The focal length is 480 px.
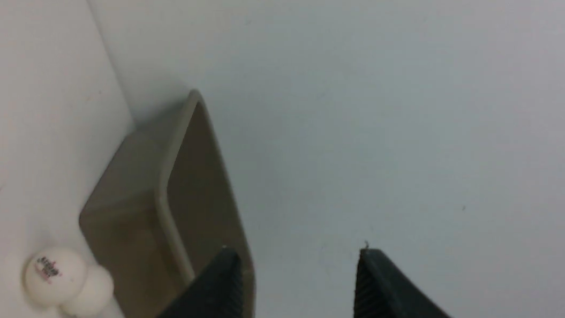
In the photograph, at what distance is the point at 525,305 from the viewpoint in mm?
631

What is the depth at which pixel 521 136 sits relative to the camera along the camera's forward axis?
1.758ft

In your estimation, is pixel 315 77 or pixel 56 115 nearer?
pixel 56 115

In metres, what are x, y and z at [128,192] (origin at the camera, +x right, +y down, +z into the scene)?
(-0.127, 0.028, 0.403)

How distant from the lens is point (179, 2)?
510mm

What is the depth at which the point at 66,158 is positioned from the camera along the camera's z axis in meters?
0.425

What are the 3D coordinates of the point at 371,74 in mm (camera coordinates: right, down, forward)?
(96, -91, 523)

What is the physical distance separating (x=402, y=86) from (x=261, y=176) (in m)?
0.197

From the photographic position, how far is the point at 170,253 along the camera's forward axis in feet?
1.341

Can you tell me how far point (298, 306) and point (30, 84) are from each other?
0.440m

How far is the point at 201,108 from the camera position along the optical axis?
54.9cm

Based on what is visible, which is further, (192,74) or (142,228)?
(192,74)

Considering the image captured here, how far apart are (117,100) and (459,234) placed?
0.439 m

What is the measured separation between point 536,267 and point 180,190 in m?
0.459

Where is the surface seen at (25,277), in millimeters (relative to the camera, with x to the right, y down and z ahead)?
(-173, 80, 331)

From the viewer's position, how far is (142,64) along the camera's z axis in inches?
21.42

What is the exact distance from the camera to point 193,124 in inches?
22.13

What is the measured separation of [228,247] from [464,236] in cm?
30.2

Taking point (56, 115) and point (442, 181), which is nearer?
point (56, 115)

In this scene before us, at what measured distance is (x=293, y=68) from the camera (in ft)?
1.732

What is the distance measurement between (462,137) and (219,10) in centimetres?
30.1
